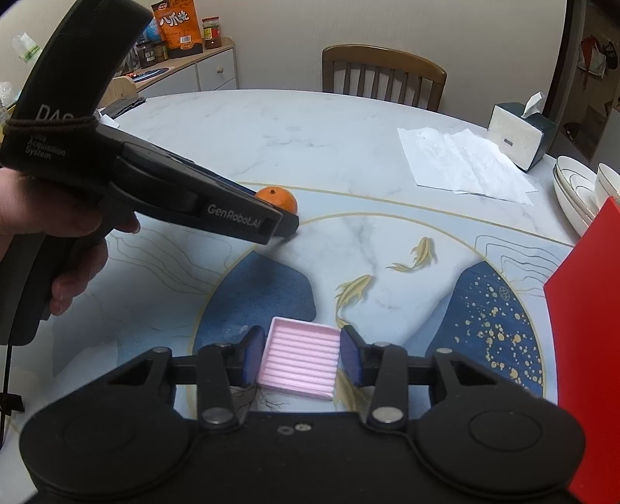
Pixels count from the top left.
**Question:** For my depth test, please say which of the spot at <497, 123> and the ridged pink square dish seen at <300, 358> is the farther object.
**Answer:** the spot at <497, 123>

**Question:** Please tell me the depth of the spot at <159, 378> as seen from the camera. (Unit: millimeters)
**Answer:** 69 mm

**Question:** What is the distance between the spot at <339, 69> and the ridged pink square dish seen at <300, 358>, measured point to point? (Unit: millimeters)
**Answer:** 1099 mm

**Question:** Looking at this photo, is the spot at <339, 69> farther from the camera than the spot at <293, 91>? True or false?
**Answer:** true

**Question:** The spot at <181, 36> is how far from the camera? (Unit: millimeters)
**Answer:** 705 mm

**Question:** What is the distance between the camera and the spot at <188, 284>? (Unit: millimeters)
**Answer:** 197 mm

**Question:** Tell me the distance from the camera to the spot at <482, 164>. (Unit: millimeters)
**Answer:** 309 mm

